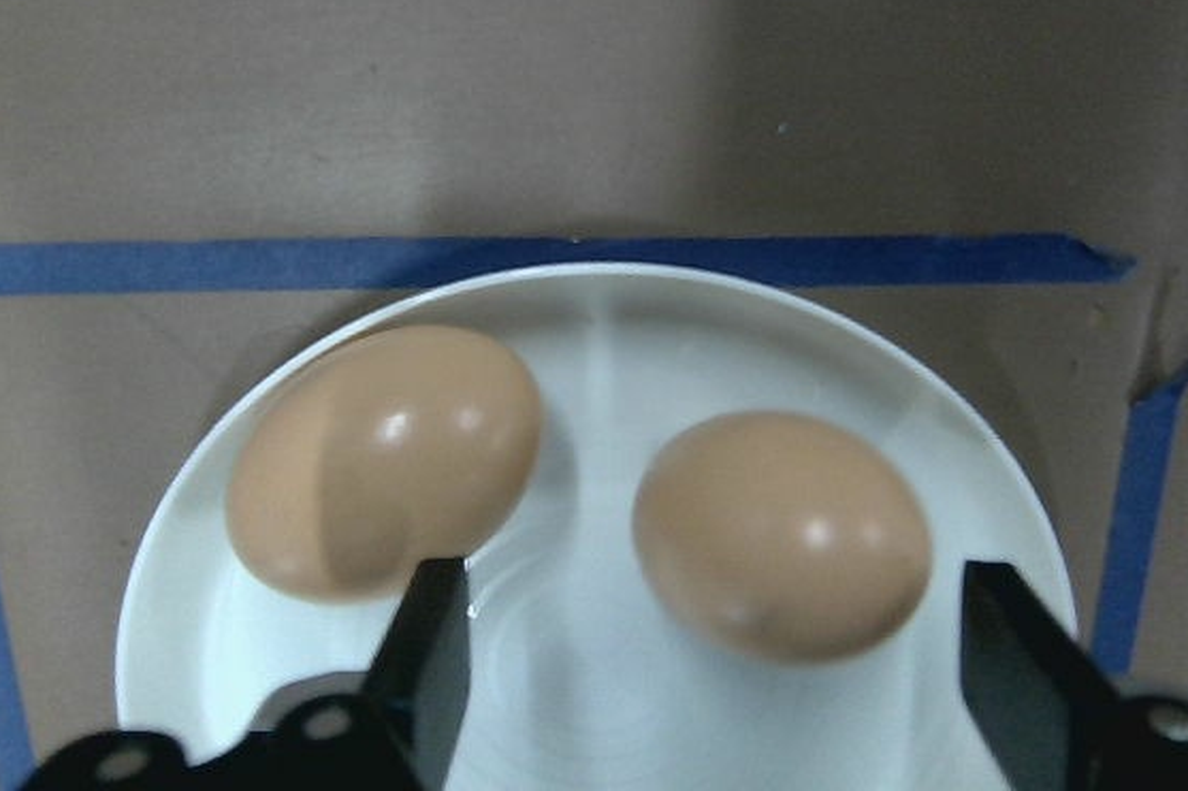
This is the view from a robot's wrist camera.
object width the brown egg near (781,534) - 50 mm
3D distance between the brown egg near (781,534) and the white plate near (596,693) - 70 mm
